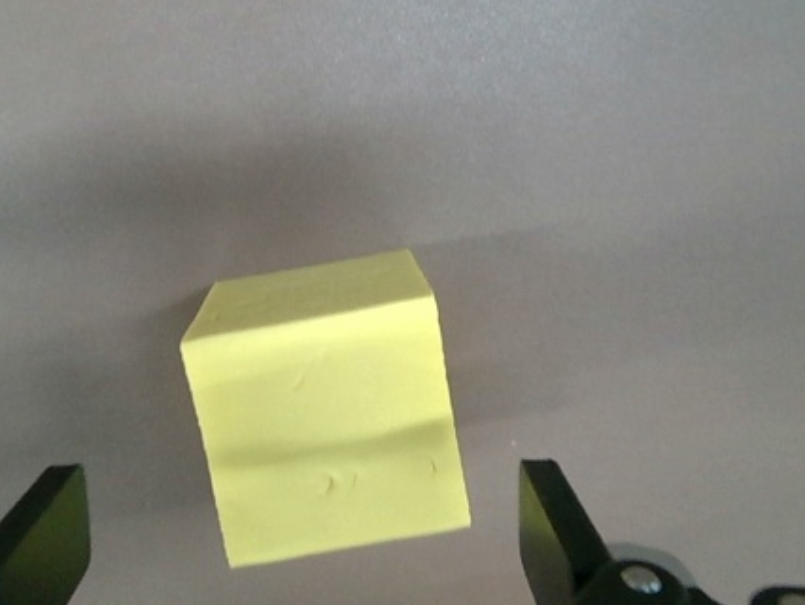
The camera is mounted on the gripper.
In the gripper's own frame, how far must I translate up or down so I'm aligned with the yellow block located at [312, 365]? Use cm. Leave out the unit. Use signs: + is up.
2.1
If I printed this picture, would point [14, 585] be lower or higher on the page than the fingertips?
lower
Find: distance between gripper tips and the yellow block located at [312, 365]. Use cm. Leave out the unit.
2.5
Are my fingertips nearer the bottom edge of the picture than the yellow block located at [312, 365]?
yes
